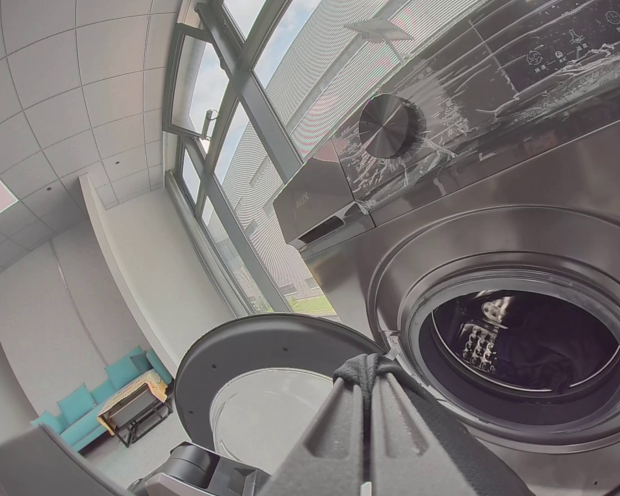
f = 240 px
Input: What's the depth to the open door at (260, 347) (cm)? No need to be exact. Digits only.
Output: 36
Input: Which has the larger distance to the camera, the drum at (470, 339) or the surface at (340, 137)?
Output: drum at (470, 339)
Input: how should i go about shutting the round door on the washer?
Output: swing it gently until it latches
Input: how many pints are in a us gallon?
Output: 8 pints
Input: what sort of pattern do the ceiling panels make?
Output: a grid of square tiles
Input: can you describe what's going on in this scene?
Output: a dark grey washing machine stands with its round door open, and a gripper is in front of it. tall windows look out on a pale building with a lined facade. across the room there's a teal sofa and a low table on a light floor.
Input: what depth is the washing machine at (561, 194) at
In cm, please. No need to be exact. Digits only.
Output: 11
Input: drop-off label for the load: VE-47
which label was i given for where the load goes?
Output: VE-47
